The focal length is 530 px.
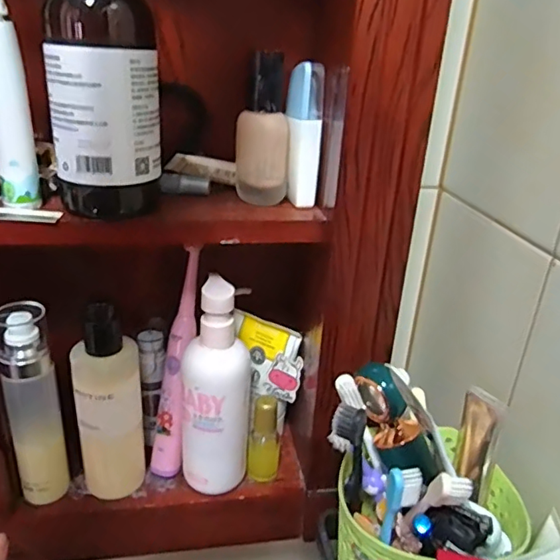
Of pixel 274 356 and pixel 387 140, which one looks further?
pixel 274 356

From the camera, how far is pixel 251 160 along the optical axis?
396 millimetres

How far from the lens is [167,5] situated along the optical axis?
394 mm

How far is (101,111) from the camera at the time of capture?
32.9cm

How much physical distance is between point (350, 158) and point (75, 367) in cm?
26.0

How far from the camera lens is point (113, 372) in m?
0.415

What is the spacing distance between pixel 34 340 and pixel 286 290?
22.8 cm

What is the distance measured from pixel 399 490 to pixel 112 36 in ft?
1.039

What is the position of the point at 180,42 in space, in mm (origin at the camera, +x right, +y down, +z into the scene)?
(-76, -181, 406)

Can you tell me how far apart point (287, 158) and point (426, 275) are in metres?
0.220

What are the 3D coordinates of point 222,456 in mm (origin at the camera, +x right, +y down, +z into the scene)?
(-49, 150, 451)

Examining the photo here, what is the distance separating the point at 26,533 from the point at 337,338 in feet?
1.013

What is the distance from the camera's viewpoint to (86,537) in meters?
0.463

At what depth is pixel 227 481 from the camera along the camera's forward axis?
46.9 centimetres

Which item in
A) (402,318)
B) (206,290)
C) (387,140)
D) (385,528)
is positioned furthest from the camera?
(402,318)

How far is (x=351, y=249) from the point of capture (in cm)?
38.2

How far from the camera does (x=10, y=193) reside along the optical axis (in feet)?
1.176

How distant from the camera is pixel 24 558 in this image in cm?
45.2

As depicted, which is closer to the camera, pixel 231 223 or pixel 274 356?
pixel 231 223

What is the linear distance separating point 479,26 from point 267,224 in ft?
0.802

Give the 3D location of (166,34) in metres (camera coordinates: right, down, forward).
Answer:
(-0.085, -0.184, 0.400)

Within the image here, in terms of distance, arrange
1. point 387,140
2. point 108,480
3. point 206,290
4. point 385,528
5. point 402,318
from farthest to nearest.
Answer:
point 402,318, point 108,480, point 206,290, point 387,140, point 385,528

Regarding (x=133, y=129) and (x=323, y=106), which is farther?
(x=323, y=106)
